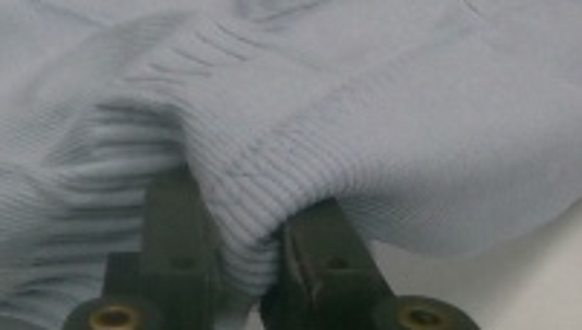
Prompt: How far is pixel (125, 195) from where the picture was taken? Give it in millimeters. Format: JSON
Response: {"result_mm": 111}

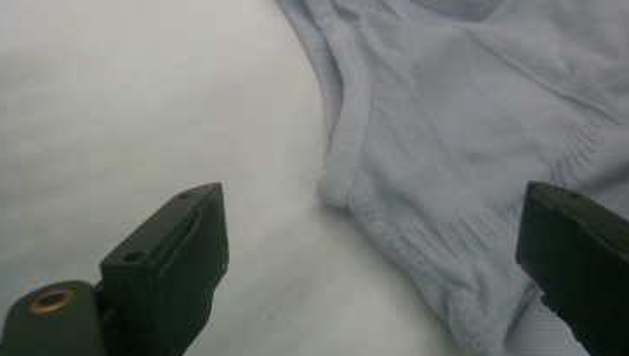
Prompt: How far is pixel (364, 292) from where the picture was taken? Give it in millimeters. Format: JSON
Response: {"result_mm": 149}

